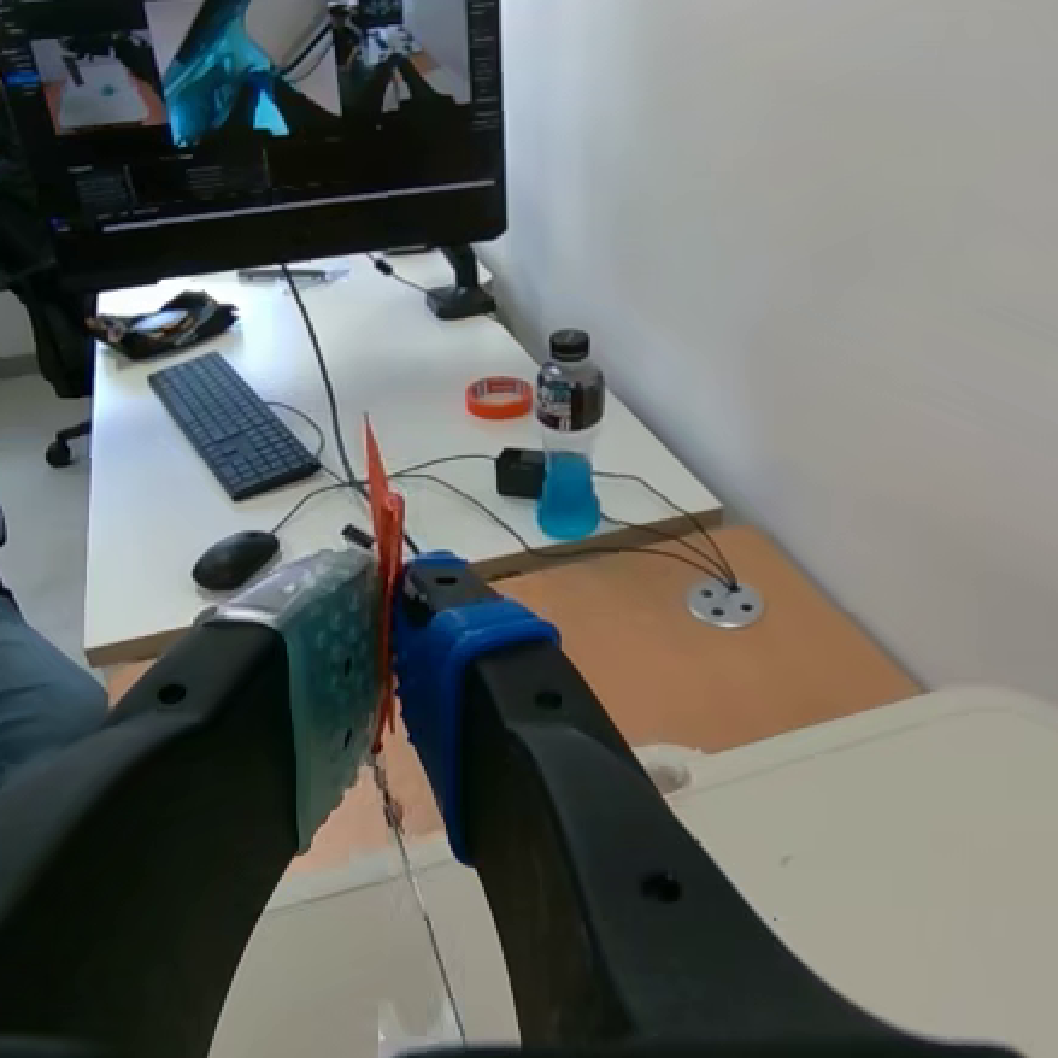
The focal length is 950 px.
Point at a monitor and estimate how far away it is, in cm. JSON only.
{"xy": [206, 133], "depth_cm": 117.0}
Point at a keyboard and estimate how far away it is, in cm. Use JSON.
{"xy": [237, 435], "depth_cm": 122.2}
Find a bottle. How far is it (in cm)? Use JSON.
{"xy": [569, 406], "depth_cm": 93.0}
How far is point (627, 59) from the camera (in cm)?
108.2
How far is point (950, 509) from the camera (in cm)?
75.6
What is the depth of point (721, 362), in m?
1.036
